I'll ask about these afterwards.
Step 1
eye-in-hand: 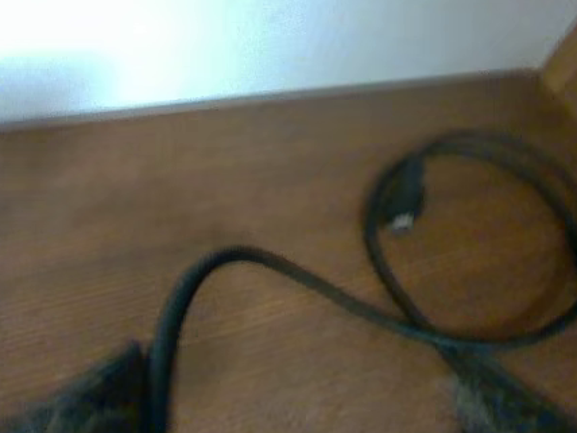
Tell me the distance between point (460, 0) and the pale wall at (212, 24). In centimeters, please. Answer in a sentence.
Measured point to point, point (460, 0) and the pale wall at (212, 24) are 15.2 cm apart.
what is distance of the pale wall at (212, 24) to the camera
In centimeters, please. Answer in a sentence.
The depth of the pale wall at (212, 24) is 22.9 cm.
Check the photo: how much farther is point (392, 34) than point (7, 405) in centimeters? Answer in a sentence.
Compared with point (7, 405), point (392, 34) is farther from the lens by 9.4 cm.
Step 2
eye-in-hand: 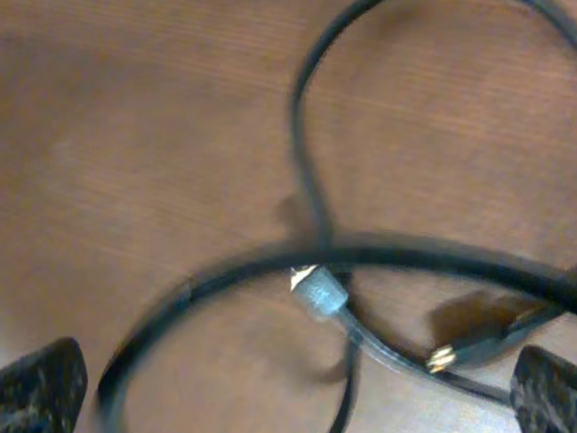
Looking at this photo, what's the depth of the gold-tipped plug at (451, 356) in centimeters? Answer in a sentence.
The camera depth at the gold-tipped plug at (451, 356) is 17.6 cm.
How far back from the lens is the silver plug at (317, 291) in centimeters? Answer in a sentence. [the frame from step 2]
From where the picture was taken, the silver plug at (317, 291) is about 18.7 cm away.
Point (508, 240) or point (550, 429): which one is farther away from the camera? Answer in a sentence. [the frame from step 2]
When point (508, 240) and point (550, 429) are compared by camera distance, the farther is point (508, 240).
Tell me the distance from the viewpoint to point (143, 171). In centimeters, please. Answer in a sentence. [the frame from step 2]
In camera coordinates, point (143, 171) has a depth of 20.6 cm.
